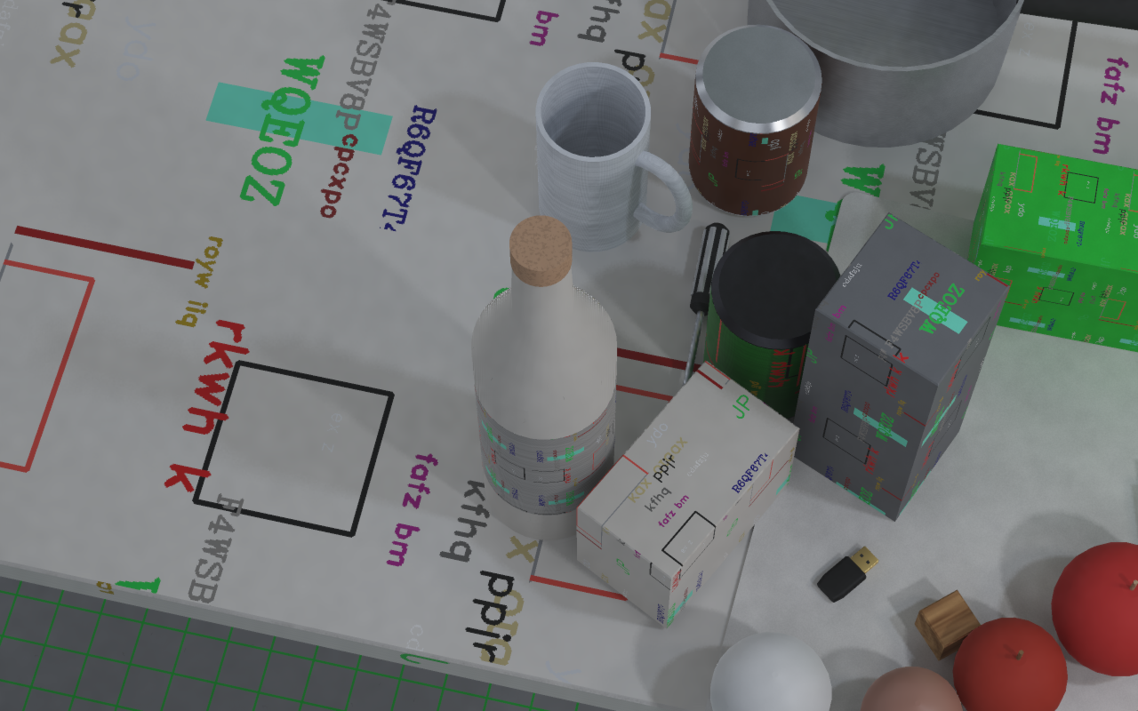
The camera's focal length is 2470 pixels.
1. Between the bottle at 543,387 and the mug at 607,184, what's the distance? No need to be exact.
roughly 0.2 m
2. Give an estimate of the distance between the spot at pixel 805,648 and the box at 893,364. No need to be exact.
roughly 0.2 m
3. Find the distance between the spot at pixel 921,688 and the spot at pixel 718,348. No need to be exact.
roughly 0.2 m
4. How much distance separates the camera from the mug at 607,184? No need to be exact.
roughly 1.4 m
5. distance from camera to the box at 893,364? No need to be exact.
roughly 1.3 m
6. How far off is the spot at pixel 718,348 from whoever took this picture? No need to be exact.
roughly 1.4 m
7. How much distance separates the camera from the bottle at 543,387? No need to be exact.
roughly 1.3 m
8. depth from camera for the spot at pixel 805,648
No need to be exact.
roughly 1.3 m
